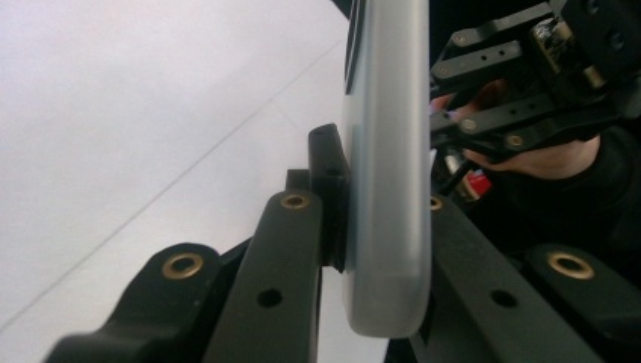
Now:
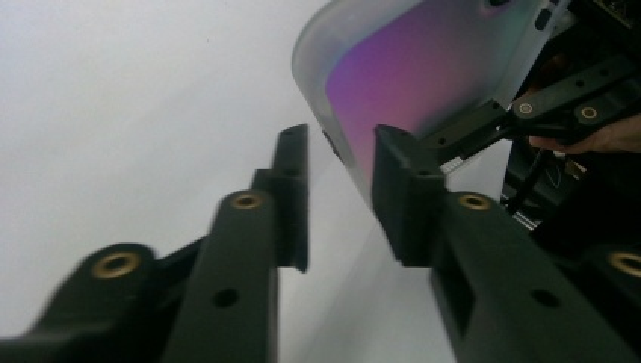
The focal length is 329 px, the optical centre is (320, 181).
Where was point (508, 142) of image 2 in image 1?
[431, 151]
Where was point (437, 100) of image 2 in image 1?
moved
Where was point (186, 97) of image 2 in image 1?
[113, 25]
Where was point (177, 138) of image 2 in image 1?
[96, 72]
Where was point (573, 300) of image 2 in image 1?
on the gripper
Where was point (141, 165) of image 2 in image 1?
[39, 96]
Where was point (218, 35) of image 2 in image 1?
out of view
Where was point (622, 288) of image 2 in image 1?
on the gripper
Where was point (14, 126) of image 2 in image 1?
out of view
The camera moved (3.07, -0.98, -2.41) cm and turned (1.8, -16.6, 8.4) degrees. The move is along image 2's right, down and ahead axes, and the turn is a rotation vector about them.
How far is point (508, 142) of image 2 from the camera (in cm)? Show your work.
In image 1: (431, 151)
Lens distortion: small
With the camera's turn undone = (431, 151) rotated by (-1.8, 16.6, -8.4) degrees = (545, 132)
Disparity in x = 545 - 508 = 37 px
Pixels from centre = 545 - 320 = 225 px
Depth = (focal length * move right - pixels from centre * move ahead) / disparity = (329 * 3.07 - 225 * (-2.41)) / 37 = (1010.03 - (-542.25)) / 37 = 1552.28 / 37 = 42.0 cm
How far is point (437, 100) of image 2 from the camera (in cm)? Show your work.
In image 1: it moved, so can't triangulate
Estimated depth: about 14.2 cm
